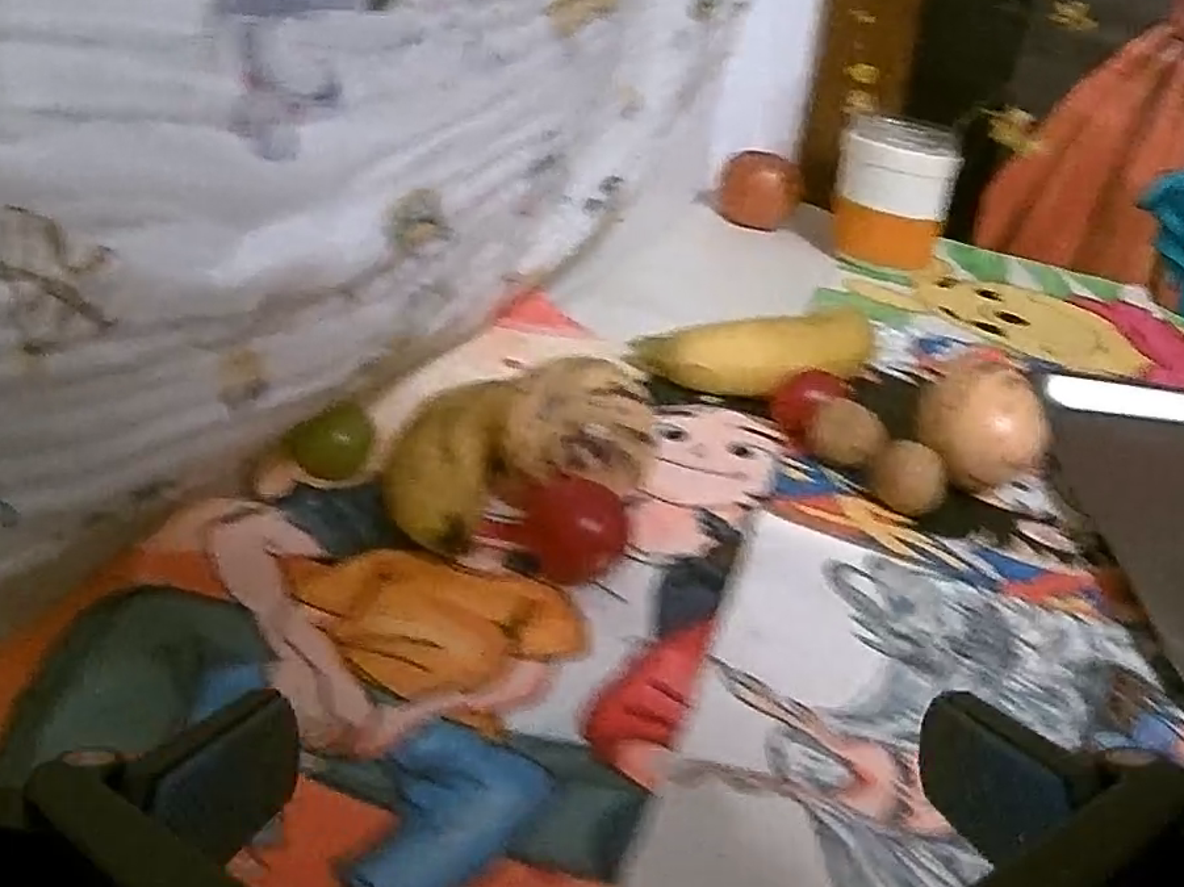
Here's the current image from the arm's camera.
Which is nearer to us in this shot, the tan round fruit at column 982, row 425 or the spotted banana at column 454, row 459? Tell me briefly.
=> The spotted banana is nearer.
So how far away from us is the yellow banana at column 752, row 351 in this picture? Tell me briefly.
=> Somewhere near 16.4 inches.
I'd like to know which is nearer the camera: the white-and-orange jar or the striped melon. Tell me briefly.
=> The striped melon, I think.
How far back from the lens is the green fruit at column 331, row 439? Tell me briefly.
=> I'd estimate 11.8 inches.
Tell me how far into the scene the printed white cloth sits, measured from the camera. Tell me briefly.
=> Close to 5.8 inches.
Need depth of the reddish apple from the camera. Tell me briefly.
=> Its depth is about 27.5 inches.
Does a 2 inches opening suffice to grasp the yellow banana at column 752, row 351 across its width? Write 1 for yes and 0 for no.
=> 1
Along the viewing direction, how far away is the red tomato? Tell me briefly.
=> The red tomato sits about 10.9 inches away.
